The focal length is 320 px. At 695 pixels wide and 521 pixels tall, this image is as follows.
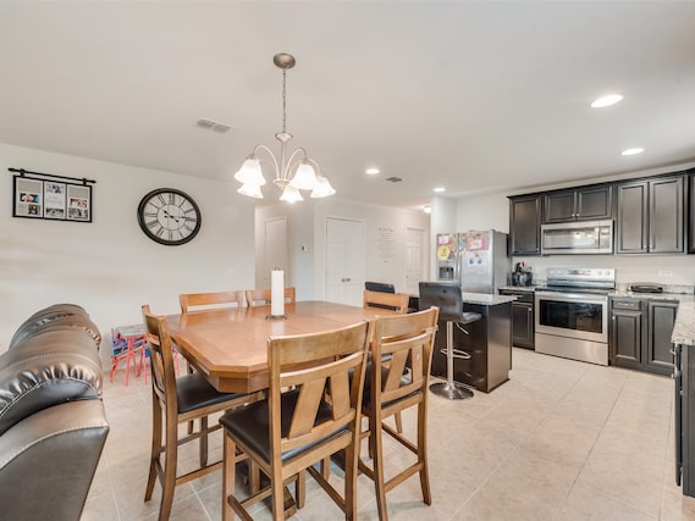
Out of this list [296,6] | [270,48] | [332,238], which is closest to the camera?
[296,6]

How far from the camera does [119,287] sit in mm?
3434

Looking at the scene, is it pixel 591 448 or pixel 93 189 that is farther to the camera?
pixel 93 189

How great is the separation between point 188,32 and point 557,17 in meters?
1.69

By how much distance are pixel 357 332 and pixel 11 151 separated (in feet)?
12.5

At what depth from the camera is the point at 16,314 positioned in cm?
288

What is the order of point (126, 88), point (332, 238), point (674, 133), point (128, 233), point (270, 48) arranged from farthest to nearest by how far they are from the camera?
point (332, 238)
point (128, 233)
point (674, 133)
point (126, 88)
point (270, 48)

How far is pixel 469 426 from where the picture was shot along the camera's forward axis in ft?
7.91

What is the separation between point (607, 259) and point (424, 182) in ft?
8.31

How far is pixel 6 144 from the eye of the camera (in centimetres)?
282

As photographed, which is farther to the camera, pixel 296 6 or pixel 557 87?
pixel 557 87

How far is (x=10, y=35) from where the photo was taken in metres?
1.48

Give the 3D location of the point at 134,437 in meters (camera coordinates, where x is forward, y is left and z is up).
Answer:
(2.15, 1.47, -1.22)

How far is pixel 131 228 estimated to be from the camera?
138 inches

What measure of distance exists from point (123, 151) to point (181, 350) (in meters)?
2.64

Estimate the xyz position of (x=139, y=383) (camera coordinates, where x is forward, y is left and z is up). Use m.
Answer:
(3.03, 2.03, -1.20)

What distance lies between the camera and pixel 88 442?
0.69 metres

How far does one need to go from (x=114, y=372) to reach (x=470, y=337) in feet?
11.5

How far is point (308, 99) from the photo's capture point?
212 cm

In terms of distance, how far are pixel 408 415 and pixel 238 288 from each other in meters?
2.81

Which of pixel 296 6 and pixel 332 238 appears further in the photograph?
pixel 332 238

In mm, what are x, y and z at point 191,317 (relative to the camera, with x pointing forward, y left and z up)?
(1961, 982, -359)

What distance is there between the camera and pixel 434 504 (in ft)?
5.41
